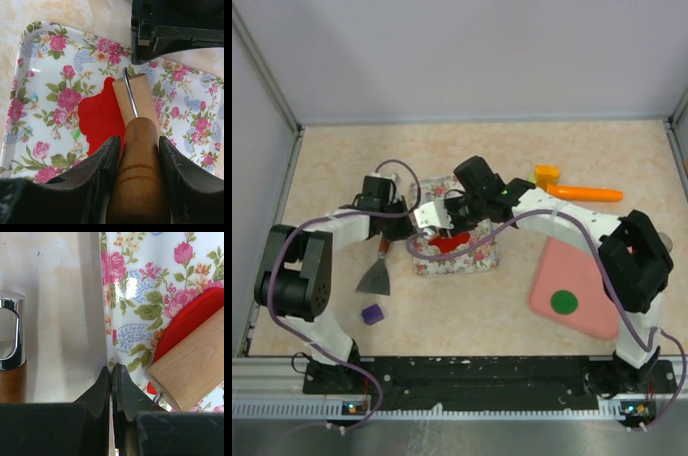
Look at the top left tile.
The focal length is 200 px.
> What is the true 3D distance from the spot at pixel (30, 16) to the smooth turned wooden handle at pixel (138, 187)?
20.4 centimeters
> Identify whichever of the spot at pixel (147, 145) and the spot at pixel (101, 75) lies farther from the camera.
the spot at pixel (101, 75)
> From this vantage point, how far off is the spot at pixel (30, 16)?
21.6 centimeters
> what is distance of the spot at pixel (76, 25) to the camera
23.0 centimeters
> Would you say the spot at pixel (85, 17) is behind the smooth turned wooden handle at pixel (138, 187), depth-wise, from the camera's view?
yes
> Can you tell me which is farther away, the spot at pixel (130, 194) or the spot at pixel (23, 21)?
the spot at pixel (23, 21)
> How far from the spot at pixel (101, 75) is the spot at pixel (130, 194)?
17.8 centimeters
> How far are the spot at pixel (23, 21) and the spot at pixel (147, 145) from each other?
18.0 centimeters
